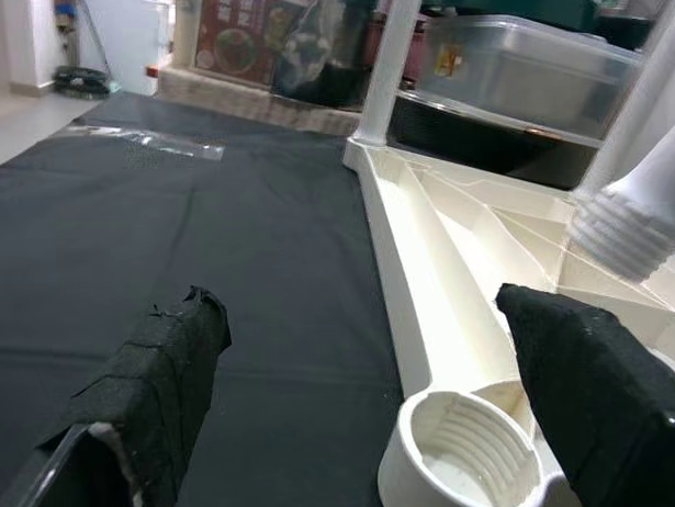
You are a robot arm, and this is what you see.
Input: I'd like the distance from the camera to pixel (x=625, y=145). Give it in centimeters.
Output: Approximately 59.8 centimeters
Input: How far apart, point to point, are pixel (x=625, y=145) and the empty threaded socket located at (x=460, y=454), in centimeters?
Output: Approximately 57.8 centimeters
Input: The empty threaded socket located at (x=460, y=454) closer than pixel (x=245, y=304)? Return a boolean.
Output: True
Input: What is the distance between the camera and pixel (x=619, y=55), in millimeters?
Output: Approximately 708 millimeters
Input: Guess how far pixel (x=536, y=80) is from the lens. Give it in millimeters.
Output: Approximately 714 millimeters
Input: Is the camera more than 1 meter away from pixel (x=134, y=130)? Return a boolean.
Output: False
